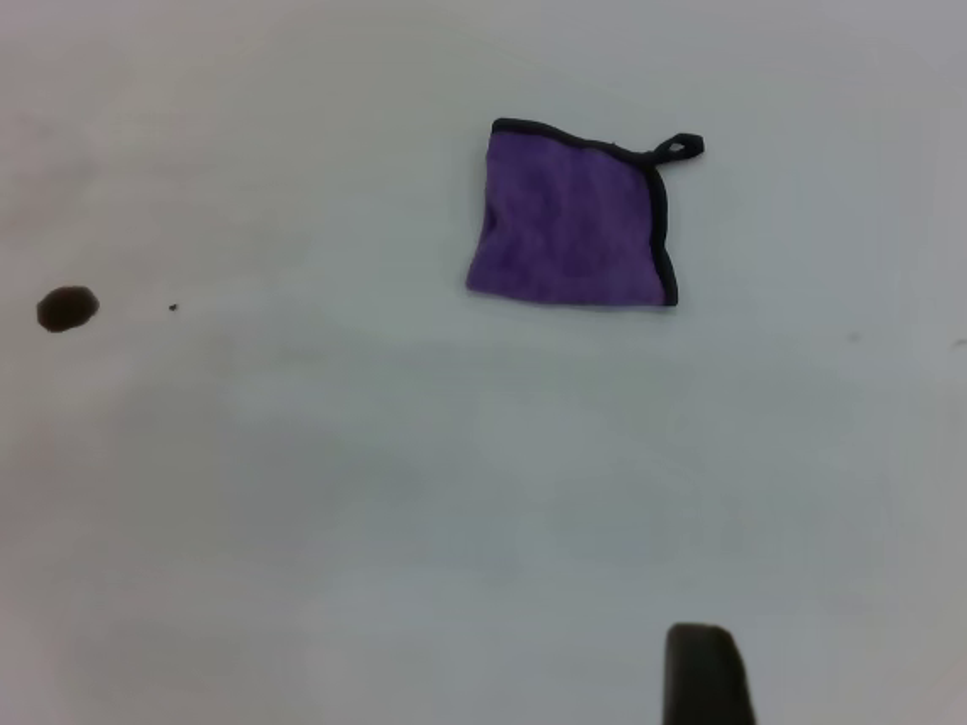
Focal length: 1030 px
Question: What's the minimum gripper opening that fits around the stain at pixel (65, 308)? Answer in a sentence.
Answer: My estimate is 3.1 centimeters.

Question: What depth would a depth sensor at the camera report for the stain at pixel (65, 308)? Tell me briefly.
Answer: 55.6 centimeters.

